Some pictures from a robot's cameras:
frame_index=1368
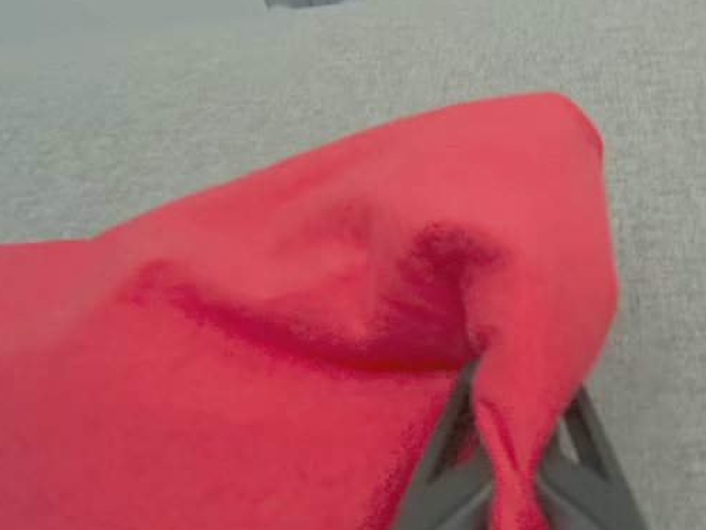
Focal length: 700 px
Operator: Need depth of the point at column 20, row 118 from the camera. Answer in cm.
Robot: Approx. 30.7cm.
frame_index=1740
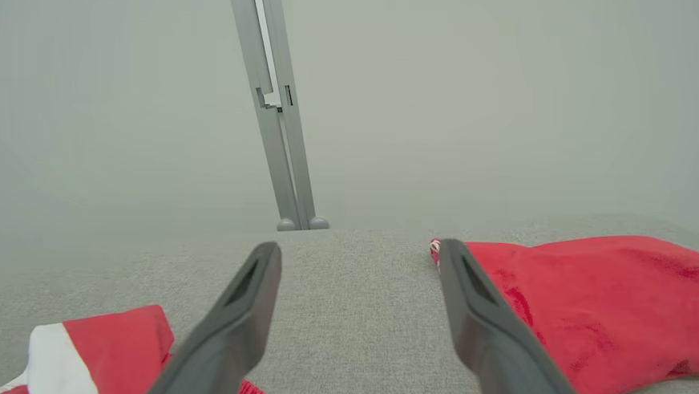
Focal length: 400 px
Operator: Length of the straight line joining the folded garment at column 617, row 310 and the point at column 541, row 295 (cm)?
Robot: Approx. 5.0cm.
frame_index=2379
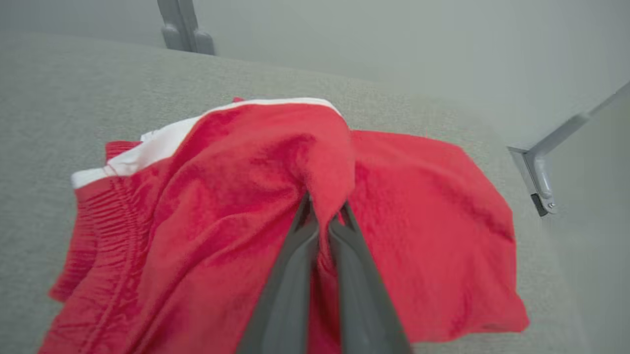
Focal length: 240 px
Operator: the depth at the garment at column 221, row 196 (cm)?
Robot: Approx. 14.1cm.
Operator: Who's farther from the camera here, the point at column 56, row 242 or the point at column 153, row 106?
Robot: The point at column 153, row 106.
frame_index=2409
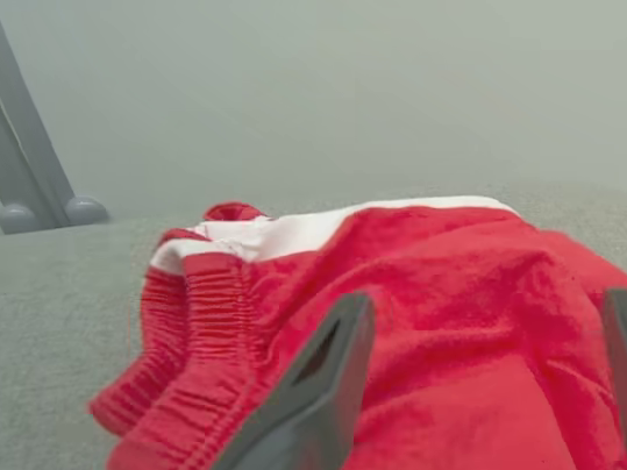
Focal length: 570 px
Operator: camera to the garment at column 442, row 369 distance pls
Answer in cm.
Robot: Approx. 18.4cm.
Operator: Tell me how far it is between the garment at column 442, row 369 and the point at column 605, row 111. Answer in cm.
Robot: Approx. 58.6cm.
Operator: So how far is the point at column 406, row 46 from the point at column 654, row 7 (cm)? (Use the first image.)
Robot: Approx. 10.0cm.
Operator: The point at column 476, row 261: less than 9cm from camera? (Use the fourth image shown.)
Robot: Nope.
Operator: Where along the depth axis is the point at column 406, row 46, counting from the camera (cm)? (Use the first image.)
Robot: Approx. 28.5cm.
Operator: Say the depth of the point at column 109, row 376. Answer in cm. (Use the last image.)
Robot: Approx. 27.5cm.
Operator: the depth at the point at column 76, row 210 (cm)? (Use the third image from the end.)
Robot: Approx. 85.3cm.
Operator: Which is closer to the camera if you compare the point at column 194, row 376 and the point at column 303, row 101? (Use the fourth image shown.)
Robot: The point at column 194, row 376.
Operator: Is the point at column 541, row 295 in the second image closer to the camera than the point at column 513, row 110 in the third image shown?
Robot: Yep.
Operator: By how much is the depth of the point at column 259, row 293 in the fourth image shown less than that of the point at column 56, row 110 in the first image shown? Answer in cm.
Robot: 9.7cm.
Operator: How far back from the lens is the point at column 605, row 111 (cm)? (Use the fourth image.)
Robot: Approx. 64.1cm.
